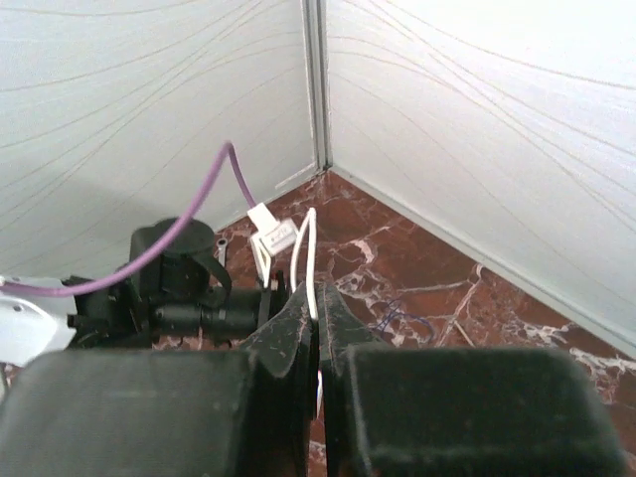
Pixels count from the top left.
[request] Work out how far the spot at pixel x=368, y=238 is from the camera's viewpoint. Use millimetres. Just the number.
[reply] 743
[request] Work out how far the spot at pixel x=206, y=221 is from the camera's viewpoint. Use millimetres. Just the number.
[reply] 822
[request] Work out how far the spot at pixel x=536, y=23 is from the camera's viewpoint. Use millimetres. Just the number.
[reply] 449
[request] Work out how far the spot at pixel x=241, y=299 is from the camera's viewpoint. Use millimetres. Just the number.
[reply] 405
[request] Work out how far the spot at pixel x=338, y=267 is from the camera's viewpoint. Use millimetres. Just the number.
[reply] 698
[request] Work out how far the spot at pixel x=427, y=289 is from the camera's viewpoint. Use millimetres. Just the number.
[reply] 651
